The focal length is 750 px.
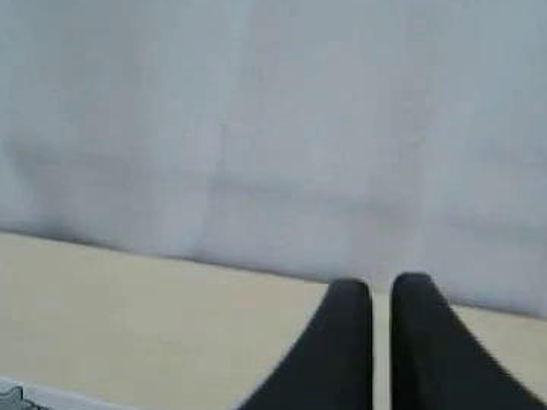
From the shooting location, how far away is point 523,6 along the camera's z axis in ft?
2.213

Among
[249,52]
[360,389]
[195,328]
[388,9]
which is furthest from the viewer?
[195,328]

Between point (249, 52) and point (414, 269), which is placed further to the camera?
point (414, 269)

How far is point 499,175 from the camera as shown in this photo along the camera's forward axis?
0.780m

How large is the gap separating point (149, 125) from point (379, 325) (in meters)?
0.334

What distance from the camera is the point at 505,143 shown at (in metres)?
0.758

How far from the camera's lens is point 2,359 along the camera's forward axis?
2.449ft

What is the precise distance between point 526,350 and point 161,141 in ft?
1.526

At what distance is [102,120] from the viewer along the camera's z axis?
80.8 centimetres

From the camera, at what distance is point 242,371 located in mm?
762

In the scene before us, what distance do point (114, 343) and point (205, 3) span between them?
1.139ft

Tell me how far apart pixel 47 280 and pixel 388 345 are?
1.224ft

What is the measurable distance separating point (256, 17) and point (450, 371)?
665 mm

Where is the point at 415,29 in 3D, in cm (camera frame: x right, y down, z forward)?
(13.6, -16.8, 70.1)

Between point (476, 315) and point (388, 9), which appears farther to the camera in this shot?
point (476, 315)

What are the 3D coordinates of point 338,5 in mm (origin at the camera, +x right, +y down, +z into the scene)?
(61, -190, 699)

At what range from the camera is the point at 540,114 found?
73.4cm

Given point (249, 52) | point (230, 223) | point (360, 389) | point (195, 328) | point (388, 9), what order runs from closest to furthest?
point (360, 389)
point (388, 9)
point (249, 52)
point (195, 328)
point (230, 223)

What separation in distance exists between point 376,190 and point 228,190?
163mm

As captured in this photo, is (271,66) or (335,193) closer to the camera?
(271,66)

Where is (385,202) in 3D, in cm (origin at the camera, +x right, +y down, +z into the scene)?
(12.3, -0.2, 81.9)

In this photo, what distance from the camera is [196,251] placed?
35.12 inches

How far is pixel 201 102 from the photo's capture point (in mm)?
779
